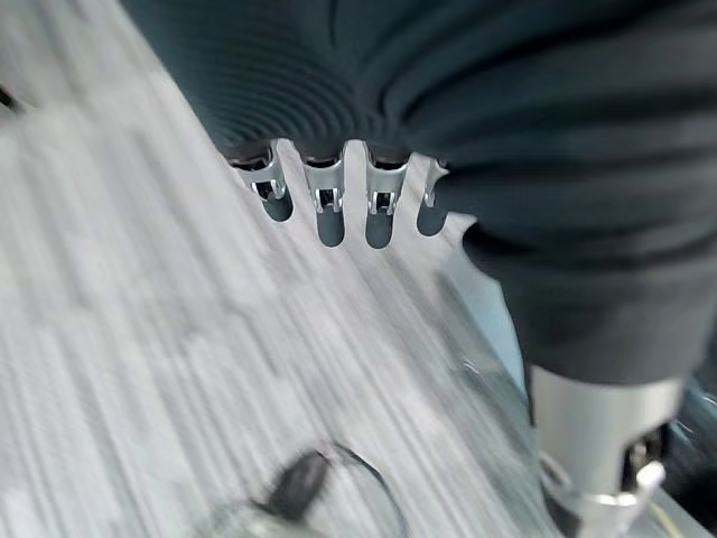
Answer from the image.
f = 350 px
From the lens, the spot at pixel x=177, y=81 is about 7.2 cm away.
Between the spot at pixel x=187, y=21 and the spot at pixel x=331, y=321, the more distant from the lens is the spot at pixel x=331, y=321.
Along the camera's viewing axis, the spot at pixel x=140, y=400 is 53.9 cm out.
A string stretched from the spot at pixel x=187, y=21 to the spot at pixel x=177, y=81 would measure 1.7 cm.
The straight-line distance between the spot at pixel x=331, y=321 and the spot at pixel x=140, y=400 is 31.4 cm.
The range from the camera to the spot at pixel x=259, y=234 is 63.1 cm.
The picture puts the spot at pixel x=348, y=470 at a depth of 53.5 cm.
